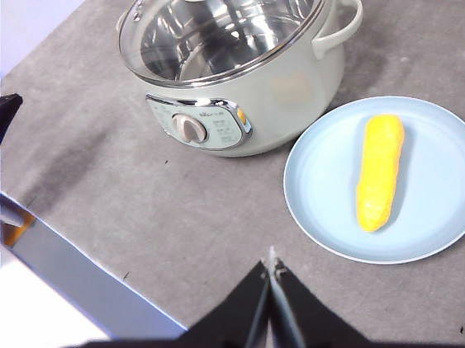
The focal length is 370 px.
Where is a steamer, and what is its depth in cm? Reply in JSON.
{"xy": [249, 91], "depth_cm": 36.1}
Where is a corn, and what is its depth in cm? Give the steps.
Position in the image: (379, 172)
Opposite edges: (370, 232), (387, 114)
Span in pixels = √((387 − 370)² + (232 − 114)²) = 119 px
Physical span ≈ 12.6 cm
Depth = focal length × physical span ÷ span in pixels = 370 × 12.6 ÷ 119 = 39.2 cm
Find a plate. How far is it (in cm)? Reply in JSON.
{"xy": [438, 176], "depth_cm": 38.0}
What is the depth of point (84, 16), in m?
0.759
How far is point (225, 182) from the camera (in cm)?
45.8
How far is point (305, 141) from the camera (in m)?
0.428
